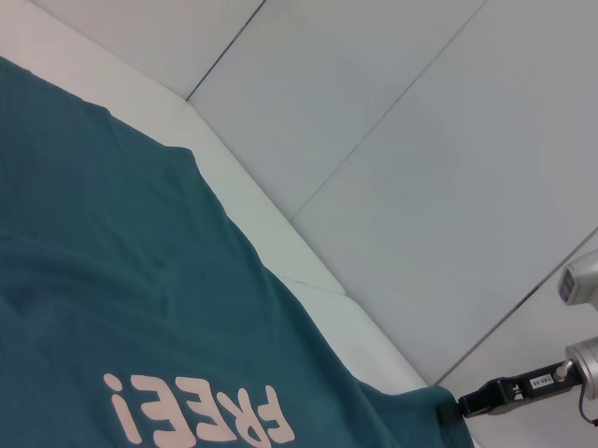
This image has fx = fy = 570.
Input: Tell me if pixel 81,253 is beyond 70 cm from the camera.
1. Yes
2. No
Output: 2. No
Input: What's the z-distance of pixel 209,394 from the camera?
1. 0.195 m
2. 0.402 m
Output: 2. 0.402 m
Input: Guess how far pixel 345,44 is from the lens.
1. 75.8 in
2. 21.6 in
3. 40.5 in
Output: 3. 40.5 in
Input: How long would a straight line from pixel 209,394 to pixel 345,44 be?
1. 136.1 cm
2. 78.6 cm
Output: 2. 78.6 cm
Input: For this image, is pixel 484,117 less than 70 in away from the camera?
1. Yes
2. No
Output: 1. Yes
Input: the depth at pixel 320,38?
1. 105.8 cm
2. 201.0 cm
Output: 1. 105.8 cm
